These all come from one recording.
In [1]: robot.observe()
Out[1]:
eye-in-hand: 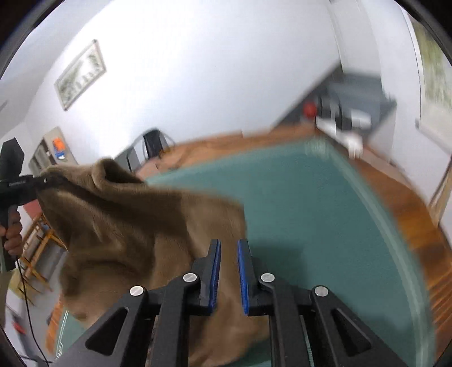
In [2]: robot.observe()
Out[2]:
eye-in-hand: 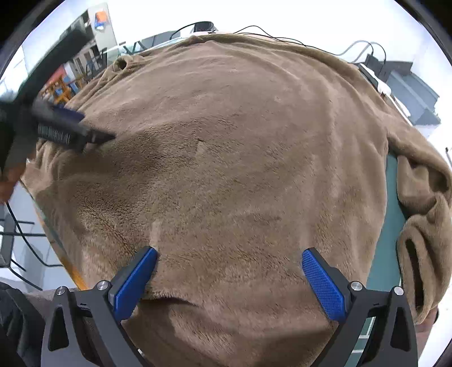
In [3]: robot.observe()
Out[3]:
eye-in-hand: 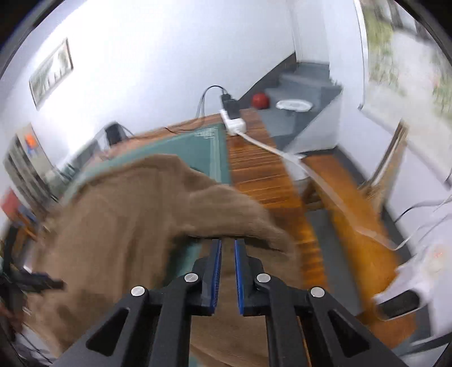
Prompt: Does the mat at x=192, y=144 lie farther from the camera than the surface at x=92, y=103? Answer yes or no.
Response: no

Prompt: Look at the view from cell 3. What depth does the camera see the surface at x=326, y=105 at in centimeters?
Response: 106 cm

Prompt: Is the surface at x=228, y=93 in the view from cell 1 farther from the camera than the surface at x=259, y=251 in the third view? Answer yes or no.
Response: yes

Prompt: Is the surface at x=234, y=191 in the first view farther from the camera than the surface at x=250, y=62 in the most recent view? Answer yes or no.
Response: no

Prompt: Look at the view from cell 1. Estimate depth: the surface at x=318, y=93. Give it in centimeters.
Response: 144 cm

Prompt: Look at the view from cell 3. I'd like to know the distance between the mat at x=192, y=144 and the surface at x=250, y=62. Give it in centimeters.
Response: 163 cm

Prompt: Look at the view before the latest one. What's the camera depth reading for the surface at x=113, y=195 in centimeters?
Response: 13 cm

